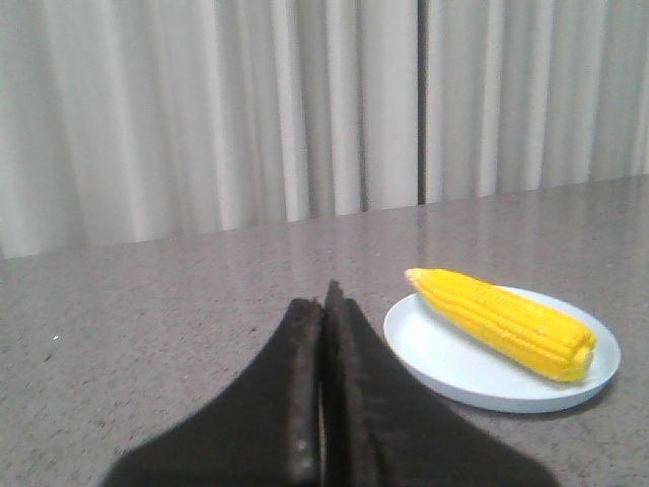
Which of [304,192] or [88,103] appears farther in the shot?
[304,192]

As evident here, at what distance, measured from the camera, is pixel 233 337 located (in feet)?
1.542

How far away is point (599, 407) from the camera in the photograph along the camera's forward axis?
354mm

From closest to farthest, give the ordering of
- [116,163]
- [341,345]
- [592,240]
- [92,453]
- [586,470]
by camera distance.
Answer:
[341,345]
[586,470]
[92,453]
[592,240]
[116,163]

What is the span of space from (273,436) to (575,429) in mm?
341

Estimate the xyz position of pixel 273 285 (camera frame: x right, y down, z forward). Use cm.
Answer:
(-6.1, 7.5, 57.7)

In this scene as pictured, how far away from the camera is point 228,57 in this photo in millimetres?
732

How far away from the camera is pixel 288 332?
10.3cm

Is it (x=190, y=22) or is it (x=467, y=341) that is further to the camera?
(x=190, y=22)

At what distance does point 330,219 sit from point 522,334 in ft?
1.567

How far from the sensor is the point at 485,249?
0.664 meters

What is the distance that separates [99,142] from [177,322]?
353mm

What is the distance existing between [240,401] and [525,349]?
35.1 centimetres

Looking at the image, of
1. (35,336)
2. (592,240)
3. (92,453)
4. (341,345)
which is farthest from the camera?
(592,240)

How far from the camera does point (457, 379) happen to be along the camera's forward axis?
15.05 inches

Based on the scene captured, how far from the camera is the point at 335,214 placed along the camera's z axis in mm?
871

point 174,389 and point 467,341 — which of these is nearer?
point 174,389

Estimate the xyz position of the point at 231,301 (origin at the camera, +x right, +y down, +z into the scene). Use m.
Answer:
(-0.102, 0.088, 0.541)

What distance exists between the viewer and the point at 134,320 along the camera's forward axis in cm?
51.2

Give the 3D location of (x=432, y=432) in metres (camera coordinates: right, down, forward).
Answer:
(0.014, 0.028, 0.067)

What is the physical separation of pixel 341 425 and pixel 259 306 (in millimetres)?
454

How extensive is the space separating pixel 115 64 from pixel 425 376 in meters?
0.589

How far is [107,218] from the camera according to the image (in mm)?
756
